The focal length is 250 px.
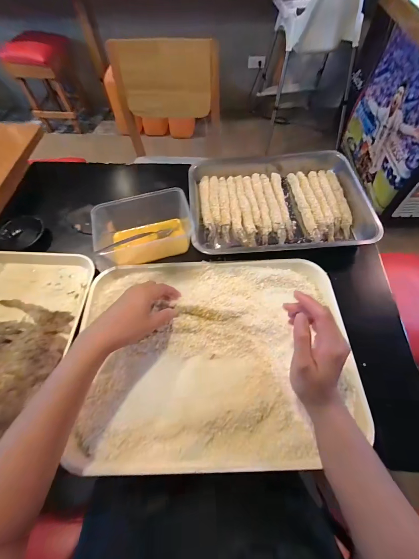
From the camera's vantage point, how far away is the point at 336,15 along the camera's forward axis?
134.7 cm

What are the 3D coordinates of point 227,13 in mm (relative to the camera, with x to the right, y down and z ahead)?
(124, -1851, 1772)

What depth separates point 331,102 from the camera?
1723 mm

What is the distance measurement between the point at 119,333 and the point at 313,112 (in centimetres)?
209.8

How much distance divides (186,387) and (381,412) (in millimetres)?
316

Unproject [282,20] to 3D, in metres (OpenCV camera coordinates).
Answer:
(0.435, -1.547, 1.525)

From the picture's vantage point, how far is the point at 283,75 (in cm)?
162.2

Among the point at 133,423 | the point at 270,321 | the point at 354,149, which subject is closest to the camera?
the point at 133,423

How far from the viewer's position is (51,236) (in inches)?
21.01

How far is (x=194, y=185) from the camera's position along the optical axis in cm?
55.8

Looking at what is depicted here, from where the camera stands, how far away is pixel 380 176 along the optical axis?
133.4cm

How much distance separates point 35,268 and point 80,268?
0.086m

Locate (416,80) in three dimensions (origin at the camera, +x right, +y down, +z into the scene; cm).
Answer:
(89.3, -85.7, 109.7)

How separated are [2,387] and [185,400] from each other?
27.5 cm

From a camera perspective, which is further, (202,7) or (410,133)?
(202,7)

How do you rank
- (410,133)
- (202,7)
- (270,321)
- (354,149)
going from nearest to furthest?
(270,321) < (410,133) < (354,149) < (202,7)

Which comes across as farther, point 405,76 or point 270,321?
point 405,76

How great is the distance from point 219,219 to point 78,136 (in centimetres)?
217.8

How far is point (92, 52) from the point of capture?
5.992ft

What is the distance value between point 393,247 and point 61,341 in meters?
1.708

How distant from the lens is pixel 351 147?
1.603 metres

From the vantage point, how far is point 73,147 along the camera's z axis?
6.893ft

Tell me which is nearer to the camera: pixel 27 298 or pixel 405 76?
pixel 27 298
